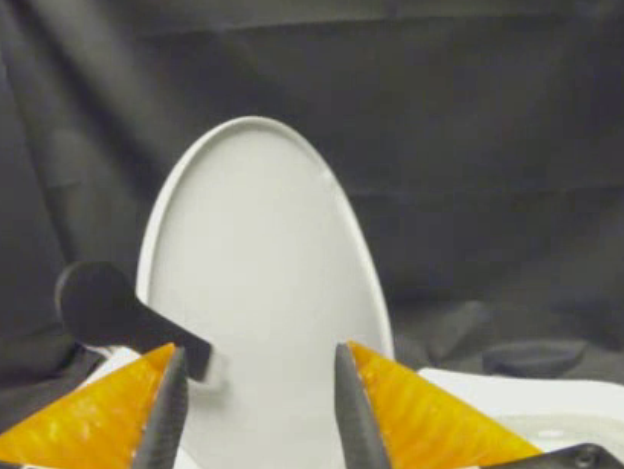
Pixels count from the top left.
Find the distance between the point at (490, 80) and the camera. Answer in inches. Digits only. 33.5
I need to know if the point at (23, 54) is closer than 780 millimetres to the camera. Nope.
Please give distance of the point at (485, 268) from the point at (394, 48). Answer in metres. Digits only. 0.609
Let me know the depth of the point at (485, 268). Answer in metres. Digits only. 1.109
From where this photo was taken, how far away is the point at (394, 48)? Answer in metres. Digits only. 0.860
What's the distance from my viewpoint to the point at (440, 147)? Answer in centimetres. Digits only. 96.4
